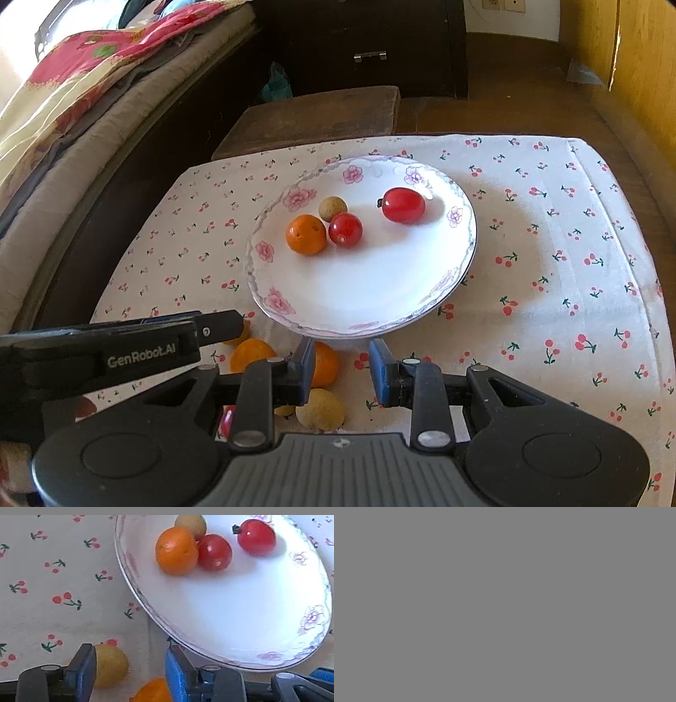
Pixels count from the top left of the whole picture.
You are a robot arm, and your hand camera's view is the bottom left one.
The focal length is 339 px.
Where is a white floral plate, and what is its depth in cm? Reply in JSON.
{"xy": [261, 631], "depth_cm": 24.3}
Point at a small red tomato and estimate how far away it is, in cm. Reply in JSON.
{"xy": [214, 553], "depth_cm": 25.0}
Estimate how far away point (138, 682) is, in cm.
20.5
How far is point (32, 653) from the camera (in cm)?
19.5
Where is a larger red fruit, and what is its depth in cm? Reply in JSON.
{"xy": [257, 537], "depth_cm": 27.2}
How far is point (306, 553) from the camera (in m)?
0.279
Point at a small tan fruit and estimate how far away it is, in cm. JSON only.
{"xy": [191, 524], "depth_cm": 26.2}
